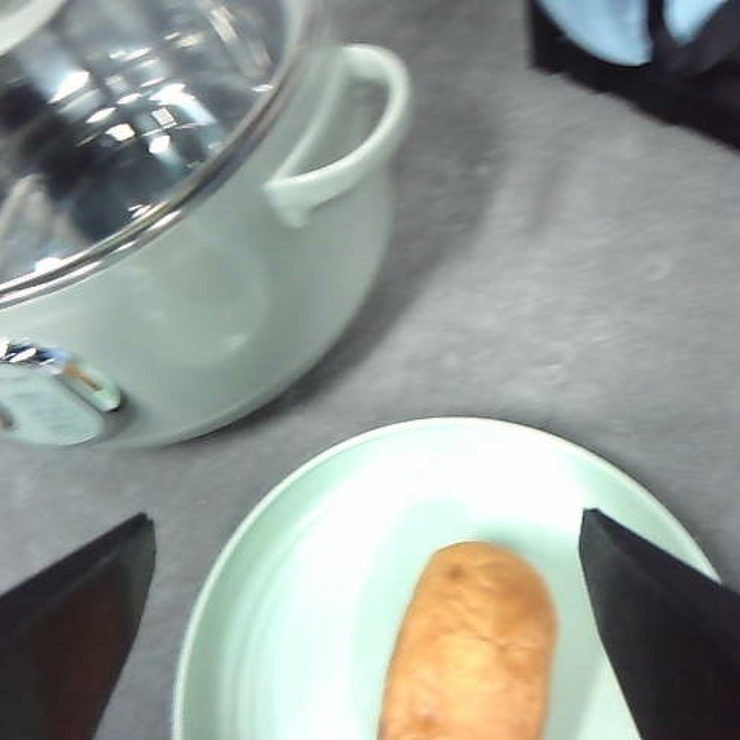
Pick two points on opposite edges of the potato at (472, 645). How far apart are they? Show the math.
Real size ≈ 4.9 cm
Opposite edges: (398, 637), (552, 654)
Size in the image = √((552 - 398)² + (654 - 637)²) = 155 px
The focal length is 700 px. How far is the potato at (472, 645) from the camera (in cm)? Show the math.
Depth = focal length × real size / size in the image = 700 × 4.9 / 155 = 22.1 cm
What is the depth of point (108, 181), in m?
0.40
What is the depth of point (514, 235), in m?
0.36
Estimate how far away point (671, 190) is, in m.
0.35
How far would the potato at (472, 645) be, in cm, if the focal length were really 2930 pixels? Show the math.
Depth = focal length × real size / size in the image = 2930 × 4.9 / 155 = 92.6 cm
